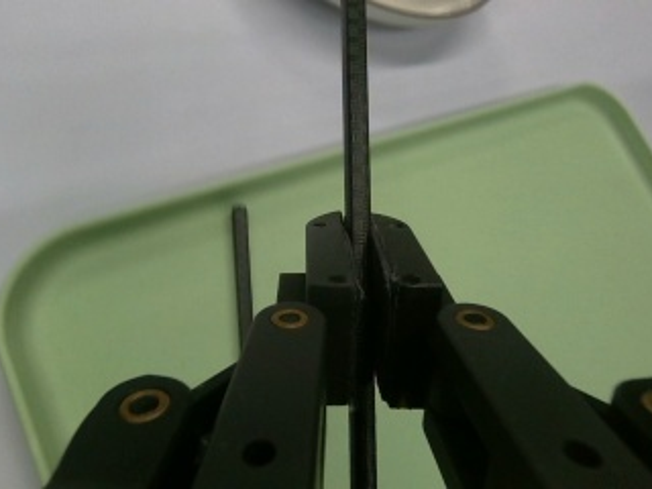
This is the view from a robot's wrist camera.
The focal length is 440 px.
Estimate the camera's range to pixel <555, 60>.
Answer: The estimated depth of pixel <555, 60> from the camera is 32.1 cm.
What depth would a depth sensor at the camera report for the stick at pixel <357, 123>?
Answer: The stick at pixel <357, 123> has a depth from the camera of 9.7 cm.
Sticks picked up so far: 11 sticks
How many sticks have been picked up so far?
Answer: So far, 11 sticks have been picked up.
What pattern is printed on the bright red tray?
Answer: The tray is light green and plain, not red.
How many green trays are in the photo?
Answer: There is one green tray.
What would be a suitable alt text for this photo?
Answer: A black robotic gripper holds a thin dark stick above a light green tray on a pale surface.
